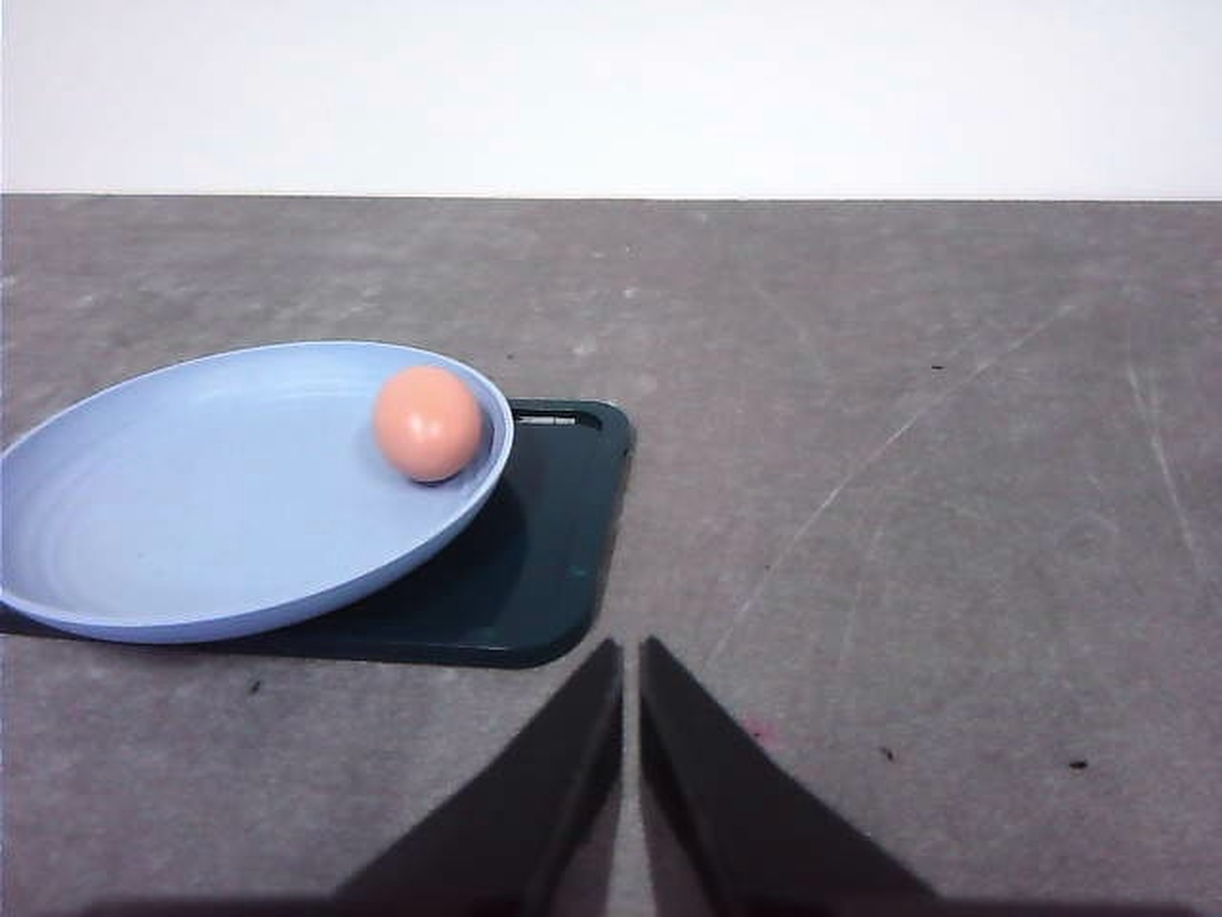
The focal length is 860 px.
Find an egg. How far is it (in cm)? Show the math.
Position in the image: (426, 411)
Edges: (387, 382), (468, 463)
Apparent size = √((468 - 387)² + (463 - 382)²) = 115 px
Real size ≈ 4.7 cm
Depth = focal length · real size / apparent size = 860 · 4.7 / 115 = 35.1 cm
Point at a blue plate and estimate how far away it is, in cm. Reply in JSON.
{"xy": [218, 497], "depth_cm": 35.4}
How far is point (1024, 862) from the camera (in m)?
0.224
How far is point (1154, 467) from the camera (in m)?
0.373
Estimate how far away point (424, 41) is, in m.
0.661
